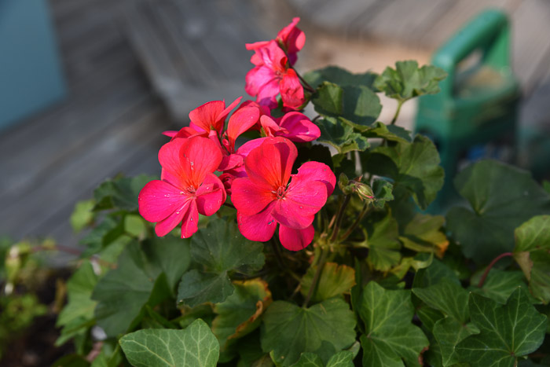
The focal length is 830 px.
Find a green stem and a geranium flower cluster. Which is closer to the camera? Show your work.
Green stem: at (316, 277), depth ≈ 40.9 cm
Geranium flower cluster: at (243, 164), depth ≈ 36.7 cm
Comparison: 36.7 < 40.9
Closer: geranium flower cluster
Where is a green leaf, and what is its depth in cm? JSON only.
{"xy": [139, 282], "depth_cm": 45.5}
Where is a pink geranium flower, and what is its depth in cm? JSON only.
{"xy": [280, 194], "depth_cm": 36.3}
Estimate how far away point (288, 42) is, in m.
0.418
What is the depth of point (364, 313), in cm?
40.8
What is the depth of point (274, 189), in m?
0.361
